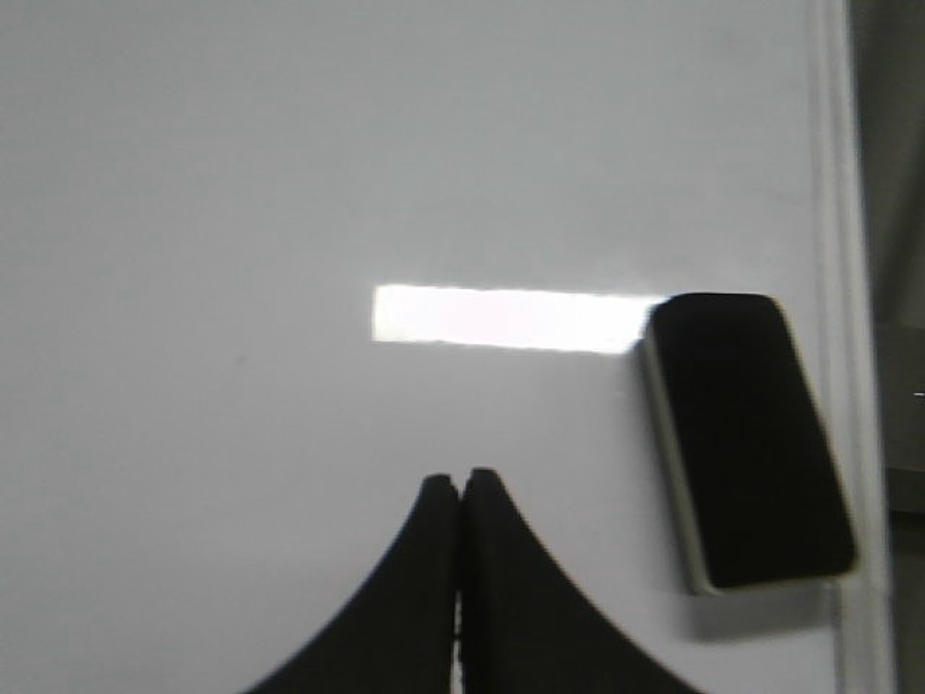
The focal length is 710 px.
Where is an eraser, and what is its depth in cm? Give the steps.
Location: (747, 441)
Edges: (710, 294), (777, 584)
Apparent size = √((777 - 710)² + (584 - 294)²) = 298 px
Physical size ≈ 11.0 cm
Distance from the camera = focal length × physical size / apparent size = 710 × 11.0 / 298 = 26.2 cm
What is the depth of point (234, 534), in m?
0.267
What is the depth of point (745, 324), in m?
0.282
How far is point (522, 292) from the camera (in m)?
0.315
